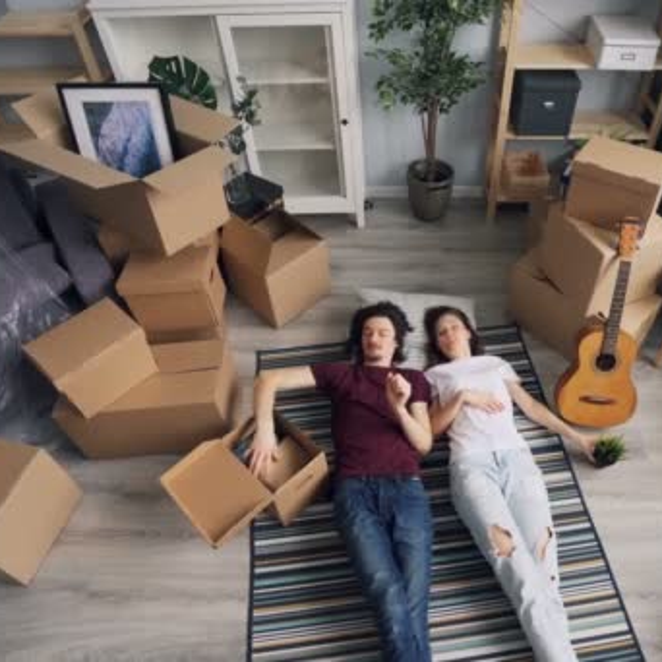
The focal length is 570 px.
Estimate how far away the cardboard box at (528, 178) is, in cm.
282.8
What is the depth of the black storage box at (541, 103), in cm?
244.5
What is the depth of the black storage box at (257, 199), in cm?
243.4
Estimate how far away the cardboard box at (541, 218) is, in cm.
260.4
